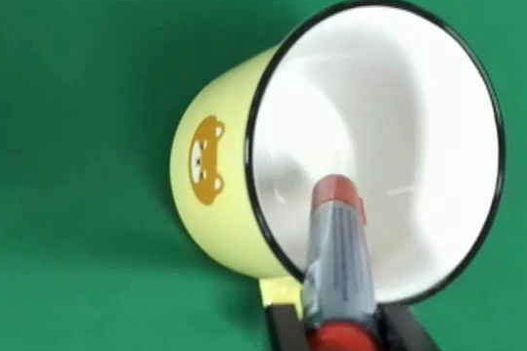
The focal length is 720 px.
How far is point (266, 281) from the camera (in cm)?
28.4
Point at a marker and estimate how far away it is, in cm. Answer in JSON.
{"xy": [338, 292], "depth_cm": 17.3}
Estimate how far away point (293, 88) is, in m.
0.284
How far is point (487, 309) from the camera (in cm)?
35.5
